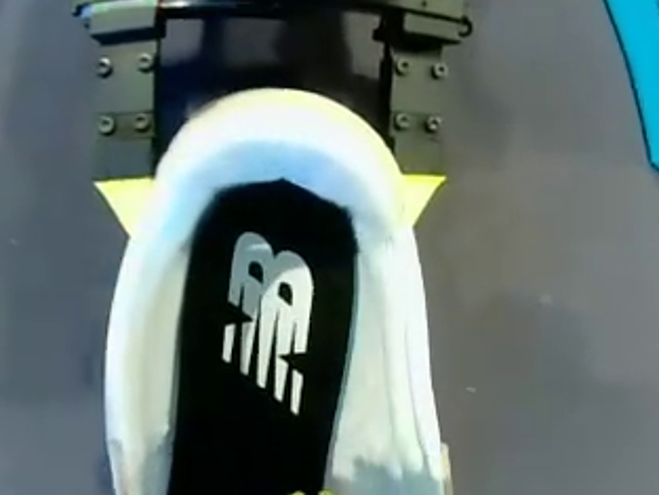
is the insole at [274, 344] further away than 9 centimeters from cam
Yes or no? yes
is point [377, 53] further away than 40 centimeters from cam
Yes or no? no
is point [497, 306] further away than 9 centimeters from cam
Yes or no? yes
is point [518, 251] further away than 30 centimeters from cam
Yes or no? no
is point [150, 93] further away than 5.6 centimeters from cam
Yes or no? yes
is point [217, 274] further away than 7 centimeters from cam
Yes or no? yes
